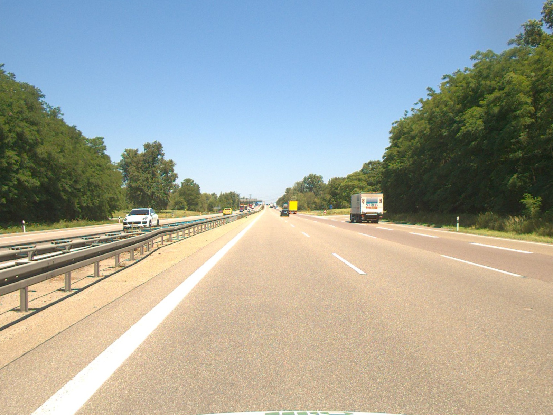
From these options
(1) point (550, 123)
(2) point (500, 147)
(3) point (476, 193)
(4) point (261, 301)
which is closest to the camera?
(4) point (261, 301)

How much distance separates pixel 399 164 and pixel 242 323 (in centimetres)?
7408

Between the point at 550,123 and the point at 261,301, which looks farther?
the point at 550,123

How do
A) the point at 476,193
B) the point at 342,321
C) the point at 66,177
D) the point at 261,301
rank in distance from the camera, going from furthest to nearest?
the point at 66,177
the point at 476,193
the point at 261,301
the point at 342,321

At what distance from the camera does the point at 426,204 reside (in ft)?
242

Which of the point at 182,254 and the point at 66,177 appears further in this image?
the point at 66,177

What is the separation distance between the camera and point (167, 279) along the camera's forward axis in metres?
12.0

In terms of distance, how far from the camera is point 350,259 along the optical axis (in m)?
17.1

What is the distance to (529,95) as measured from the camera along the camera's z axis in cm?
4816

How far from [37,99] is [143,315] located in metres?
64.7

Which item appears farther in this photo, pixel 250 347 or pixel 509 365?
pixel 250 347

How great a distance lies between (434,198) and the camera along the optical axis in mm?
63258

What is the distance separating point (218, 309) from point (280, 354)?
111 inches

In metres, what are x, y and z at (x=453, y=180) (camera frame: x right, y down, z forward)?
(19.27, -2.81, 60.60)

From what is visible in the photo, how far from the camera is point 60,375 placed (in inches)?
203

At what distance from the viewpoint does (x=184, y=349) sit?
6.08 metres

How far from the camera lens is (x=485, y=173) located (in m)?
55.0

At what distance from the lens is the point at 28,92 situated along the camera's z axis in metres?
60.5

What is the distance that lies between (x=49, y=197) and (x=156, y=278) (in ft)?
216

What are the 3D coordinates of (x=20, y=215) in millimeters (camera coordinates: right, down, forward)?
(-31046, 915, 68010)

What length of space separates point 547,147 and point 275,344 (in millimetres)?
46289

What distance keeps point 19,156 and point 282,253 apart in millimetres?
46496

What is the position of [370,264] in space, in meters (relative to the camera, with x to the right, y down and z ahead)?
(2.66, 1.53, 15.72)
